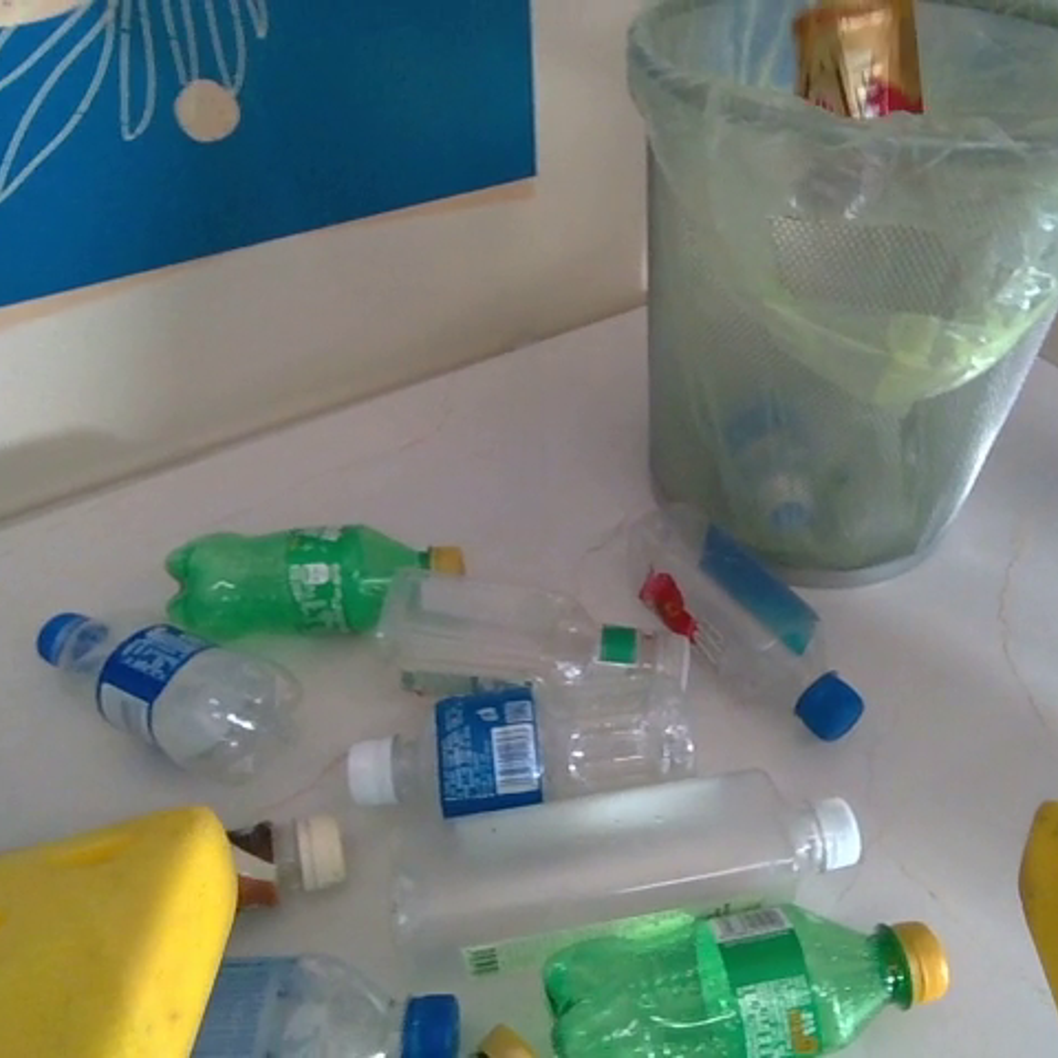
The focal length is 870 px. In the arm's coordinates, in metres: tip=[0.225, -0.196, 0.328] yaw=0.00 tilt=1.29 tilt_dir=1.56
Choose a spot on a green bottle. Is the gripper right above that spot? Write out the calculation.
Green bottle: at (774, 981)
Spot straight below the gripper: below the image
Gap right in the image ≈ 0.065 m
Gap up in the image ≈ 0.079 m
Image right, in the arm's axes = (cos(yaw), sin(yaw)) = (cos(0.00), sin(0.00)) = (1.000, 0.000)
Image up, in the arm's axes = (-sin(yaw), cos(yaw)) = (0.000, 1.000)
Move = gap right × image right + gap up × image up = 0.065 × (1.000, 0.000) + 0.079 × (0.000, 1.000) = (0.065, 0.079) m
New position = tip + move = (0.225, -0.196) + (0.065, 0.079) = (0.290, -0.117) m
Distance to move = √(0.065² + 0.079²) = 0.102 m
Lined up (within 0.02 m)? 0.102 ≥ 0.02, so no
